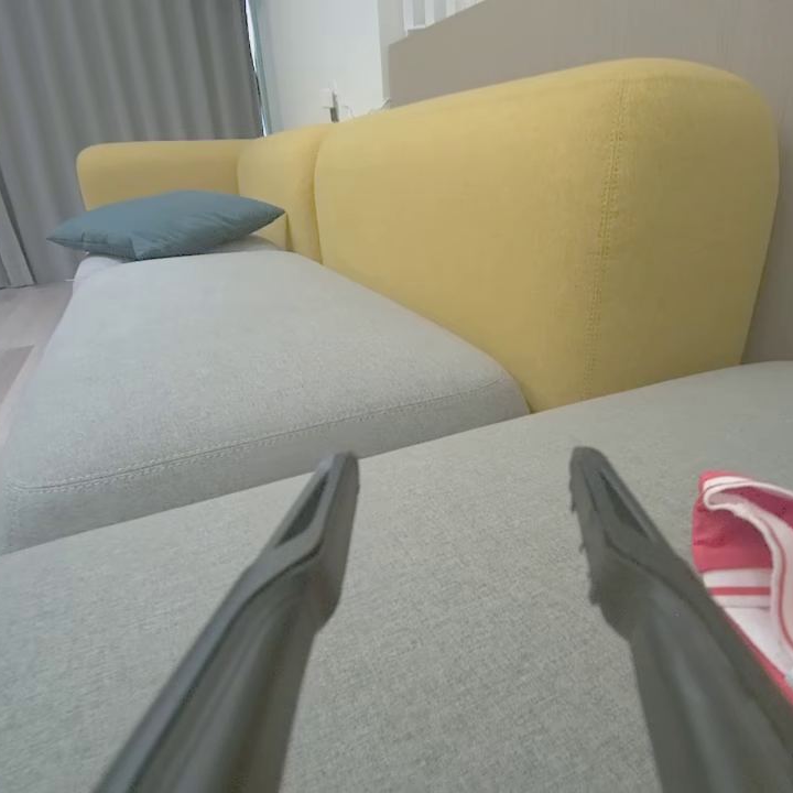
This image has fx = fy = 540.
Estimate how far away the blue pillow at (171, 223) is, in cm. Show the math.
True span: about 66.3 cm
Endpoints: (48, 236), (283, 212)
Span in the image = sqrt((283 - 48)^2 + (236 - 212)^2) = 236 px
Distance from the camera = focal length * true span / span in the image = 540 * 66.3 / 236 = 151.7 cm
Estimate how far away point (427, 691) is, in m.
0.21
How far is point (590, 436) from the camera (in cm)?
40.6
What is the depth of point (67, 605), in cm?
26.1
